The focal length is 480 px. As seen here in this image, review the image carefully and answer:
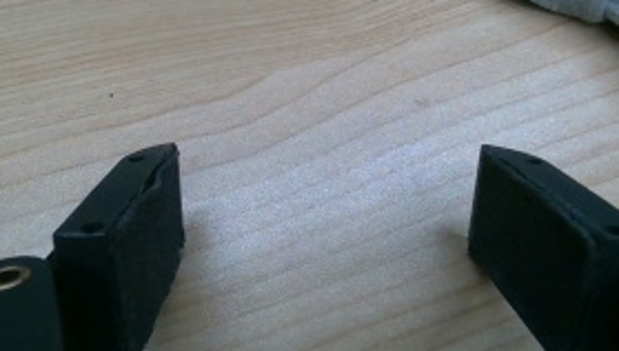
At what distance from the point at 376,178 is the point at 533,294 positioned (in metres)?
0.046

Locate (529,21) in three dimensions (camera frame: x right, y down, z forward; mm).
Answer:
(63, -45, 141)

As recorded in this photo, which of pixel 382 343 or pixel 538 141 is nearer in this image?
pixel 382 343

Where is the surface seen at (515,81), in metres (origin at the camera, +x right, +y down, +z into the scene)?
(0.055, -0.025, 0.131)

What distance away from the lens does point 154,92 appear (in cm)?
12.4

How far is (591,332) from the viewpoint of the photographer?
0.225 feet

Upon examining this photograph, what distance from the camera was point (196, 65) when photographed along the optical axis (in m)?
0.129

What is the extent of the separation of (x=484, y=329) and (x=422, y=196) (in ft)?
0.101

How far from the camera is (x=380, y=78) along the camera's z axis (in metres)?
0.129

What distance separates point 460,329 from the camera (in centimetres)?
10.1

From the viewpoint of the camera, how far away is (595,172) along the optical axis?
11.9 centimetres

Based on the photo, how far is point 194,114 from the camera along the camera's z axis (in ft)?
0.399

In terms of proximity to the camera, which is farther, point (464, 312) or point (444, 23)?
point (444, 23)

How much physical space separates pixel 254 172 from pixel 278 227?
1.5 centimetres

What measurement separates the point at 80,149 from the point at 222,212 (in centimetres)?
4.0

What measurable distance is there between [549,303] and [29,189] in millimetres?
108

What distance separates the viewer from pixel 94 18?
0.135 metres

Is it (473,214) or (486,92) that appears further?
(486,92)

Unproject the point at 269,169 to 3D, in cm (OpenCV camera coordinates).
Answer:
(-1.0, -0.1, 11.5)

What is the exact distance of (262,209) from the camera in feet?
0.362

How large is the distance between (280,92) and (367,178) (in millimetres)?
33
